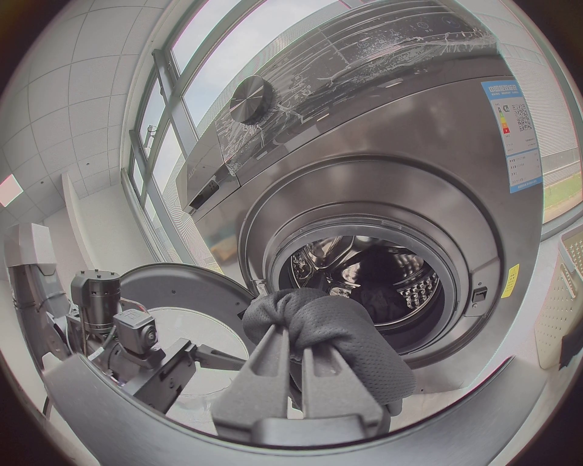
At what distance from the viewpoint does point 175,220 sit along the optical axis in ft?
6.63

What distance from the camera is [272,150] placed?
0.566ft

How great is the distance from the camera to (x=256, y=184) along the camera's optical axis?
0.688 ft

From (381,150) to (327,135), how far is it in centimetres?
5.5

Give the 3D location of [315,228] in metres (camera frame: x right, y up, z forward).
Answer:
(0.031, 0.005, 0.205)

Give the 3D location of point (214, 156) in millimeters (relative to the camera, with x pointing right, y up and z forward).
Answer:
(-120, 119, 215)

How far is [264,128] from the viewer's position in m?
0.16

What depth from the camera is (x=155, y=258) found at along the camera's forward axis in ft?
8.67

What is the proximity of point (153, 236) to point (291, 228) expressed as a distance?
3.76 metres

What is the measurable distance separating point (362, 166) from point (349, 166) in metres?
0.01

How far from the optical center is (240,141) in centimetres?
18.1

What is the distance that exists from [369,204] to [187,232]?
7.718 ft

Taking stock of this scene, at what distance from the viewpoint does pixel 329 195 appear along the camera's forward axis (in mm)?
177

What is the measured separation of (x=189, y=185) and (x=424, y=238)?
1.316 feet

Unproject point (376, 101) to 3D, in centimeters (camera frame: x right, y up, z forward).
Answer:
(7.6, 11.8, 10.5)

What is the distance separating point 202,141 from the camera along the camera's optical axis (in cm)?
22.8

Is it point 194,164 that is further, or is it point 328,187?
point 194,164

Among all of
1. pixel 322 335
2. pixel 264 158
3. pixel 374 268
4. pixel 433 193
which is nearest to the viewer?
pixel 322 335

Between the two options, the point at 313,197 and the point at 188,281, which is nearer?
the point at 313,197

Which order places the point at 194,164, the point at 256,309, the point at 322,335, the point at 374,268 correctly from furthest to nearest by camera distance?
the point at 374,268 > the point at 194,164 > the point at 256,309 > the point at 322,335

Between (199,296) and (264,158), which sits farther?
(199,296)

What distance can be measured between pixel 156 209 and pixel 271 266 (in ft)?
8.85

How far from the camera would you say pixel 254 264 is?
1.006 feet
